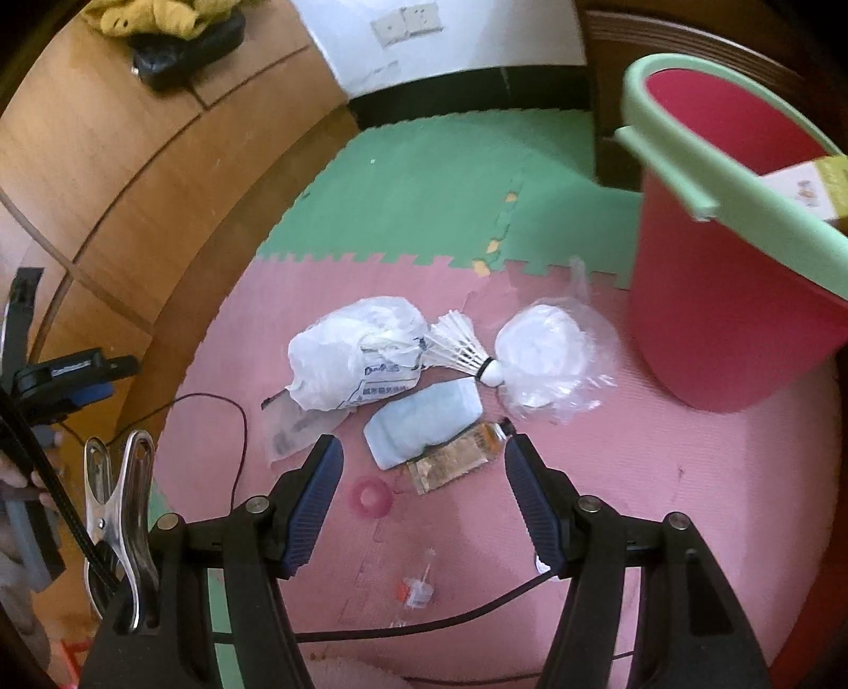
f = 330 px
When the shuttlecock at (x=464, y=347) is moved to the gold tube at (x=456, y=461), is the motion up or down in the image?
down
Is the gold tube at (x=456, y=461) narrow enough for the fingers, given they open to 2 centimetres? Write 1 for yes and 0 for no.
0
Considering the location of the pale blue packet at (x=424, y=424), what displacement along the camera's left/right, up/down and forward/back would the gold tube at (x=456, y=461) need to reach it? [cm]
left: 3.1; up: 3.5; forward: 1.3
